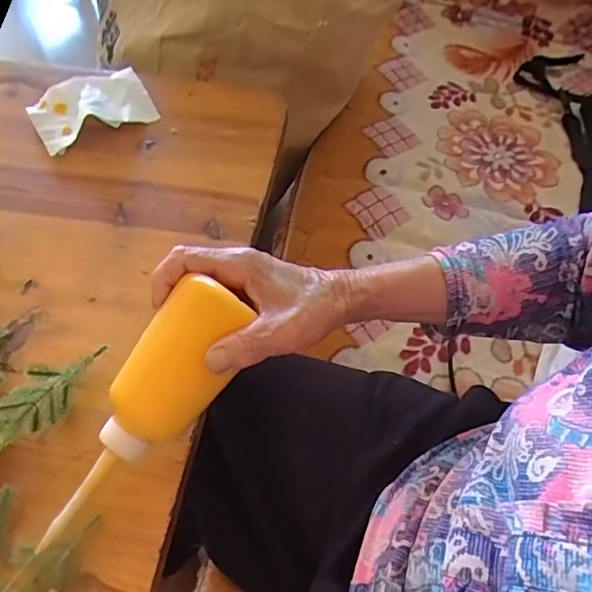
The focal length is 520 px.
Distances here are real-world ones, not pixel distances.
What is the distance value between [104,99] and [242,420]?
1.143 ft

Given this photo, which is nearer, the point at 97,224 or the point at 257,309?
the point at 257,309

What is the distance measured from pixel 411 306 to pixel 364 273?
4.1 cm

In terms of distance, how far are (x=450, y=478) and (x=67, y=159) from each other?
442mm

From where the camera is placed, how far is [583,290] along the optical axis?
13.85 inches

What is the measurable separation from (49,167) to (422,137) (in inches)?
20.17

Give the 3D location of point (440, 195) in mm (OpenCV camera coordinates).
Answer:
(199, -139, 712)

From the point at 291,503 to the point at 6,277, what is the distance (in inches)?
12.07

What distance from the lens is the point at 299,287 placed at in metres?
0.330

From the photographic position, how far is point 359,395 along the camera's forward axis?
1.519 feet

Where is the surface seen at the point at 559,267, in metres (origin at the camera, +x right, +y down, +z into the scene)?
(0.181, -0.019, 0.353)

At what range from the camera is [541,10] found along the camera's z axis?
0.851 metres

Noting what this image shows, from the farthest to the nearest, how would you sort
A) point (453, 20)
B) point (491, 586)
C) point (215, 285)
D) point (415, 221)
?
point (453, 20), point (415, 221), point (215, 285), point (491, 586)

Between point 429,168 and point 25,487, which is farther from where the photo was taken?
point 429,168

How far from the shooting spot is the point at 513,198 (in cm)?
73.0

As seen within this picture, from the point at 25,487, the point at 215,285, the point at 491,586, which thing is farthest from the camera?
the point at 25,487

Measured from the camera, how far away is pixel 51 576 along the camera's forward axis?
0.312m

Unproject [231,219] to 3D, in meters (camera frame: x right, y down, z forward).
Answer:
(-0.057, -0.067, 0.458)

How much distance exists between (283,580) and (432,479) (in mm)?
167

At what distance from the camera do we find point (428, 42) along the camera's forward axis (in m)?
0.858

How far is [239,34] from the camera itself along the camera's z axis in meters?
0.585

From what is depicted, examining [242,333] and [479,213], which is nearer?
[242,333]

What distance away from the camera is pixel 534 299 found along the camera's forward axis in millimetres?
363
